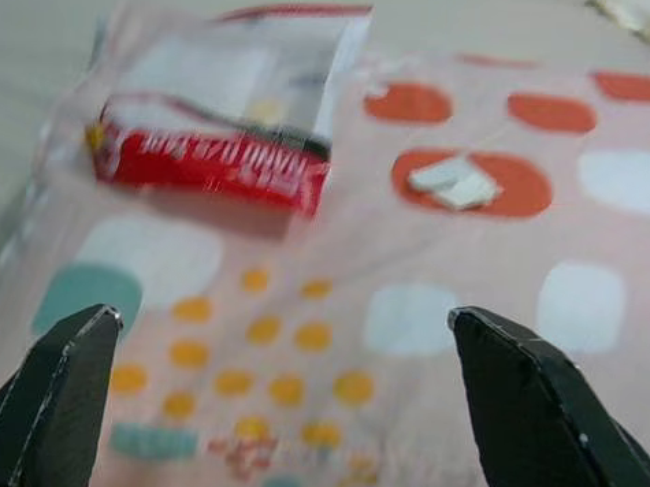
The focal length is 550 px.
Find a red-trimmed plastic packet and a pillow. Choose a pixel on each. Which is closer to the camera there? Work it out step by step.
Red-trimmed plastic packet: pixel (222, 108), depth ≈ 29.1 cm
Pillow: pixel (289, 423), depth ≈ 23.7 cm
Comparison: 23.7 < 29.1
Closer to the camera: pillow
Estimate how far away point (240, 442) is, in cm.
23.7
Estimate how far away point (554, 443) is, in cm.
7.4
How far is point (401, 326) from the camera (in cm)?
24.4
